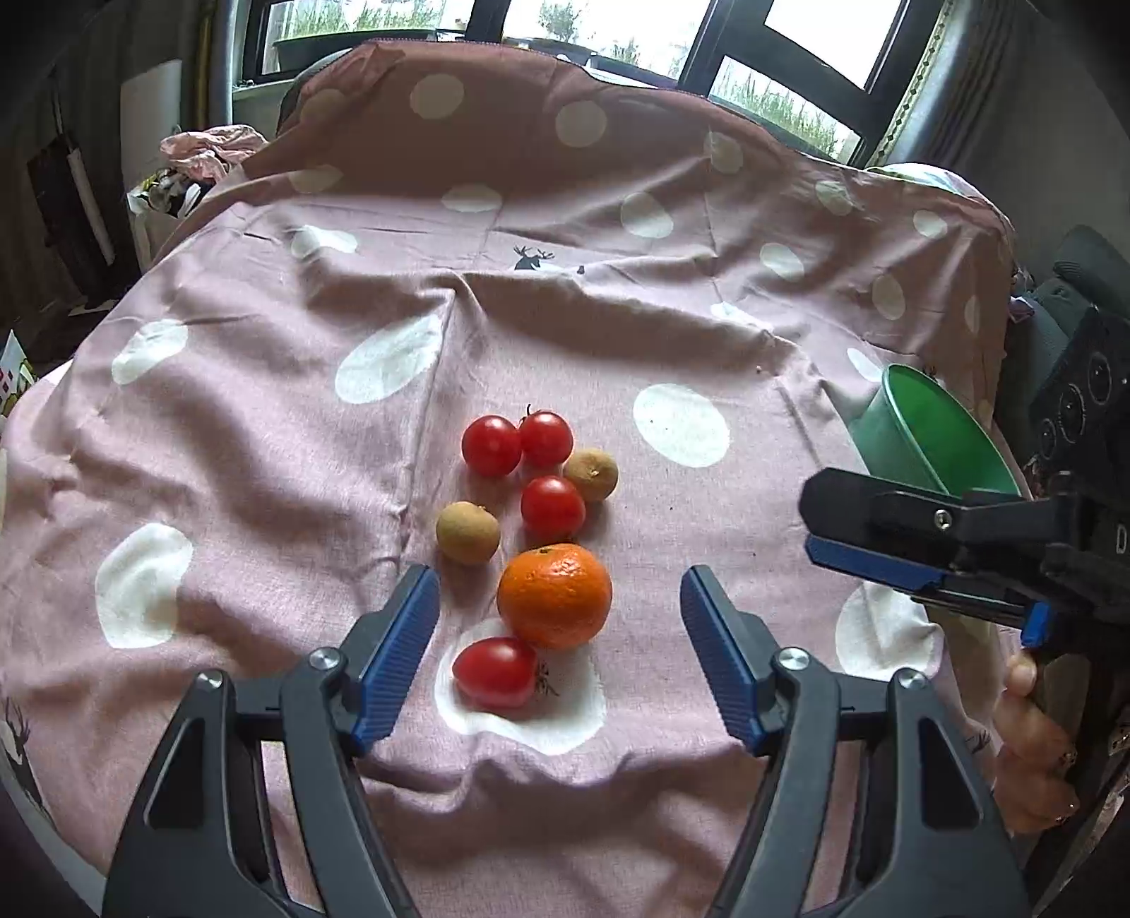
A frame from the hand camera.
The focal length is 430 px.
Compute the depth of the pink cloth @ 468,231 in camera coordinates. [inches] 14.1in
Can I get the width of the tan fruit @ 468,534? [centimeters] 2.6cm
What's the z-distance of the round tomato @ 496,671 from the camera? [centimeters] 13.2cm
